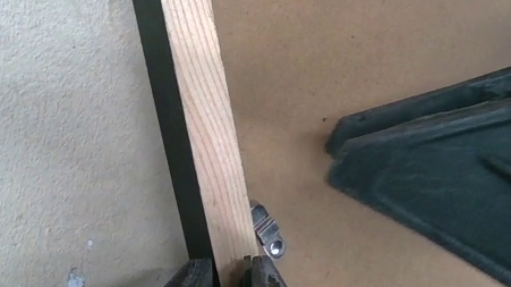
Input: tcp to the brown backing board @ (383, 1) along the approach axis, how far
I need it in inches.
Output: 4.1
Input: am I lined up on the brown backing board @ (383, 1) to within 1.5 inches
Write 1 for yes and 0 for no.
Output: 0
